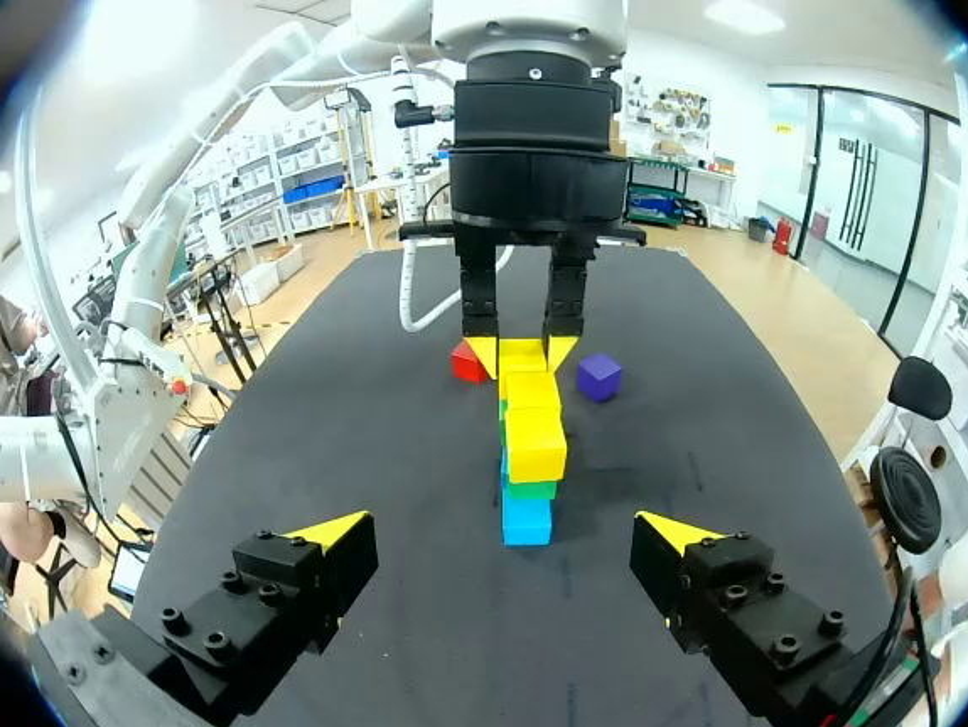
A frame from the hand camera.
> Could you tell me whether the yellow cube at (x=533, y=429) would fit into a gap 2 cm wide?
Nope
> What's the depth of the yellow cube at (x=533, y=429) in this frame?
Maybe 19.0 cm.
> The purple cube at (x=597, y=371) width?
It's about 4.0 cm across.
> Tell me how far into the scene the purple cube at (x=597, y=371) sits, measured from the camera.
32.1 cm or so.
